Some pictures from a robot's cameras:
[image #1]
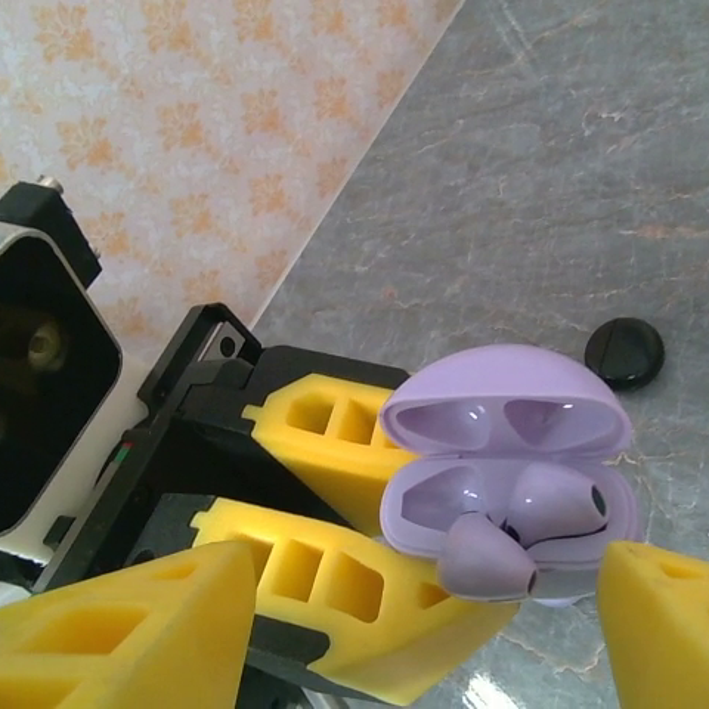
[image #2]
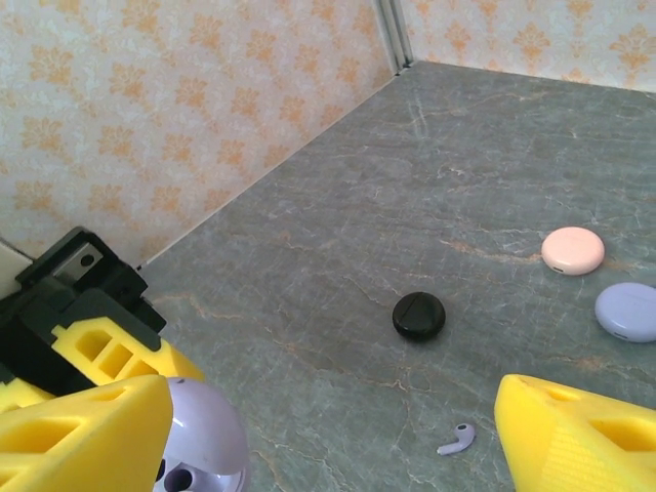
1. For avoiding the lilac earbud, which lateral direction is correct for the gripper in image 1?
Left.
